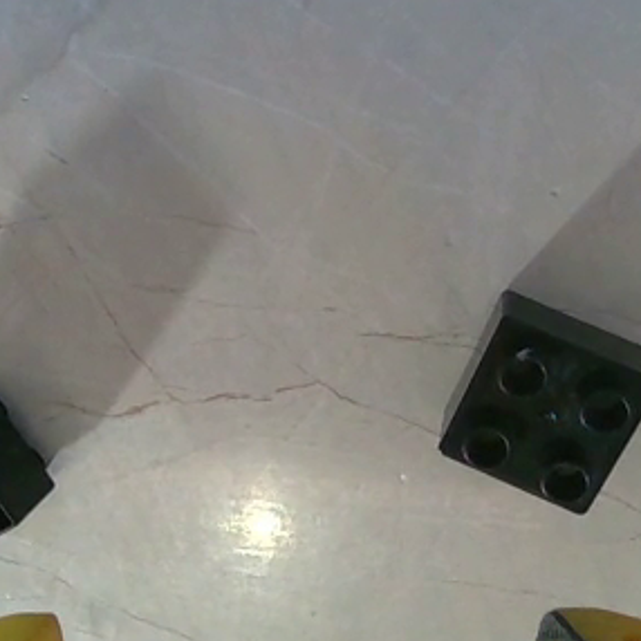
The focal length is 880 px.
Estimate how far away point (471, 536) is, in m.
0.20
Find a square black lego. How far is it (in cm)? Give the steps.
Pixel: (554, 397)
Edge pixels: (469, 368), (629, 439)
Size in the image = √((629 − 469)² + (439 − 368)²) = 175 px
Actual size ≈ 3.2 cm
Depth = focal length × actual size ÷ size in the image = 880 × 3.2 ÷ 175 = 16.1 cm
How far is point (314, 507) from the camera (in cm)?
20.8
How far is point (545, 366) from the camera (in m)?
0.16
